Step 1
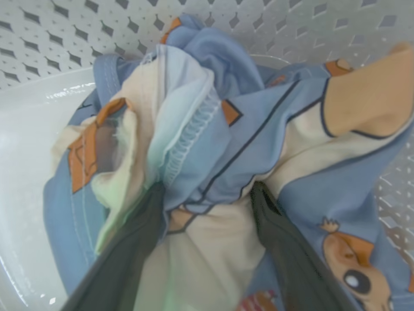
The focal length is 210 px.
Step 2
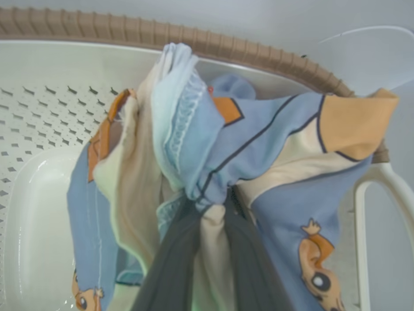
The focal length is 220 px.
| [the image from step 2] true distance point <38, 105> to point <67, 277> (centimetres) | 15.4 |
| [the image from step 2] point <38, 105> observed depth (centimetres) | 13.5 |
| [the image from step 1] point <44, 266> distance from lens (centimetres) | 13.9 |
